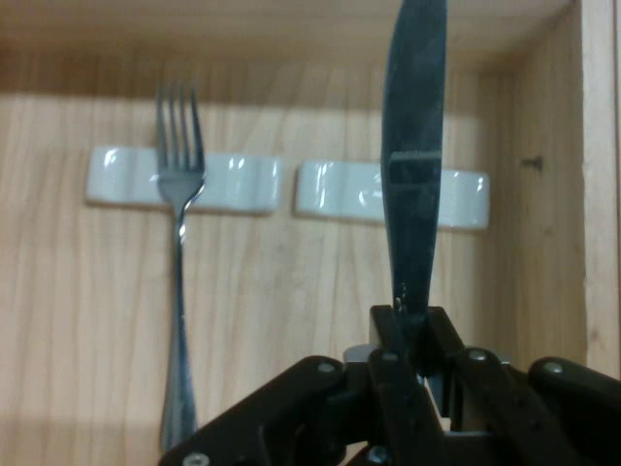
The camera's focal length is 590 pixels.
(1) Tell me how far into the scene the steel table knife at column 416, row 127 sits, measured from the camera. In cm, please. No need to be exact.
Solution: 16 cm
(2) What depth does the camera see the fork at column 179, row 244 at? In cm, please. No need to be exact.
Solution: 33 cm
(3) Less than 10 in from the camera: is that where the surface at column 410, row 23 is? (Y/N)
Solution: Y
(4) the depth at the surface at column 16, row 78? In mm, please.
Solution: 348 mm
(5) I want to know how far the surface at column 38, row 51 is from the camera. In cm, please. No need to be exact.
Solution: 35 cm
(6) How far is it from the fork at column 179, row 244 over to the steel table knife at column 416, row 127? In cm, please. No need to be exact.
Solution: 20 cm
